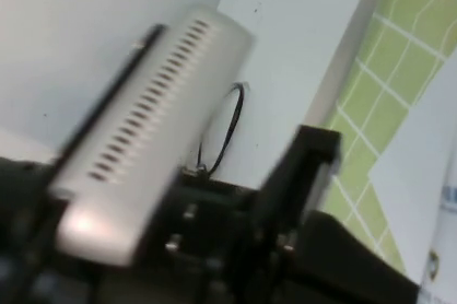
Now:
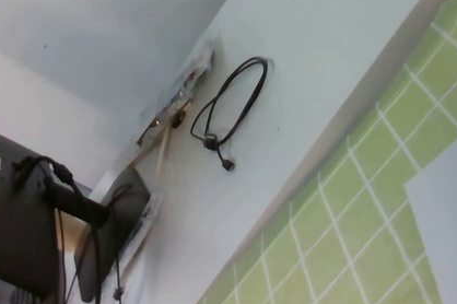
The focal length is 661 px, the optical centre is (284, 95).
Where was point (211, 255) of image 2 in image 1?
hidden
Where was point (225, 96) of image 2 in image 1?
[211, 127]
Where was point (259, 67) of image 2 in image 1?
[236, 92]
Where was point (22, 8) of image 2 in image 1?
[16, 82]
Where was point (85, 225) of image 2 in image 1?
hidden
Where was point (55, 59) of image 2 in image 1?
[56, 126]
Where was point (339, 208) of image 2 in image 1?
hidden
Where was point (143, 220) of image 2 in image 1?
hidden
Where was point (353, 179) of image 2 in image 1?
hidden
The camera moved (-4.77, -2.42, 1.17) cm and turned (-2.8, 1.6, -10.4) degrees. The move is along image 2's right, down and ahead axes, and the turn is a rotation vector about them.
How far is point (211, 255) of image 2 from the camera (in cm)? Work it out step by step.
Same point in image 1: hidden, so can't triangulate
Estimated depth ≈ 66.6 cm
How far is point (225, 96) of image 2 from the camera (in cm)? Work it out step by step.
Same point in image 1: (211, 127)
Lens distortion: small
Without the rotation = (211, 127) rotated by (2.8, -1.6, 10.4) degrees = (191, 79)
Disparity in x = 191 - 225 = -34 px
Pixels from centre = 191 - 284 = -93 px
Depth = (focal length · move right - pixels from centre · move ahead) / disparity = (661 · (-4.77) - (-93) · 1.17) / (-34) = (-3152.97 - (-108.81)) / (-34) = -3044.16 / (-34) = 89.5 cm
